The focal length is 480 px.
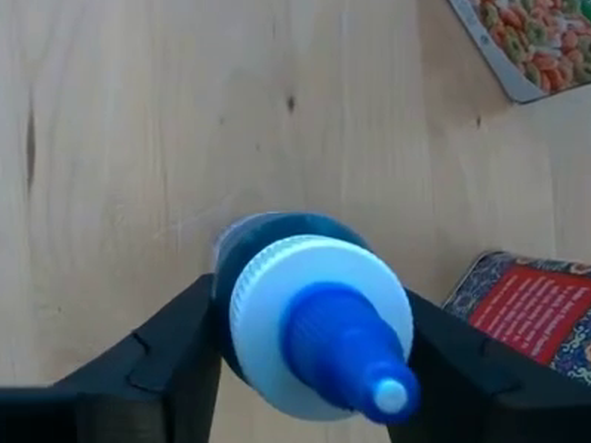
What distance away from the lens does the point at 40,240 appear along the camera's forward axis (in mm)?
149

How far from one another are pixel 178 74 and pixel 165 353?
0.380ft

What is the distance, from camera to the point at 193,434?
0.072m

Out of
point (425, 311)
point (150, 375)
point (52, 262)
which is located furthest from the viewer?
point (52, 262)

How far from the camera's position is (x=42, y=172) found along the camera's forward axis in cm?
14.9

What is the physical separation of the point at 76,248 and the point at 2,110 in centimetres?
5.1

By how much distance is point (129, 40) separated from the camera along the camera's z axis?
0.154m

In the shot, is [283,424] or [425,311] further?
[283,424]

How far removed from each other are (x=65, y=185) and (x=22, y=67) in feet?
0.135

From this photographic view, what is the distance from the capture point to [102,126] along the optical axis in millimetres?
153

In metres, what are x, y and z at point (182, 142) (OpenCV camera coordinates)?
(-0.038, -0.027, 0.159)

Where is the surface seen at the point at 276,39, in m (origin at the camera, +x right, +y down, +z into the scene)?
(-0.007, -0.063, 0.165)

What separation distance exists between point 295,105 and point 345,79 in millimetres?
21

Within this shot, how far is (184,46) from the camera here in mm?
158

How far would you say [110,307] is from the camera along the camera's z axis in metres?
0.155

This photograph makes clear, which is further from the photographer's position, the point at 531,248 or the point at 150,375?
the point at 531,248

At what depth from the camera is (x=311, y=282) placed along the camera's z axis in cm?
7.1
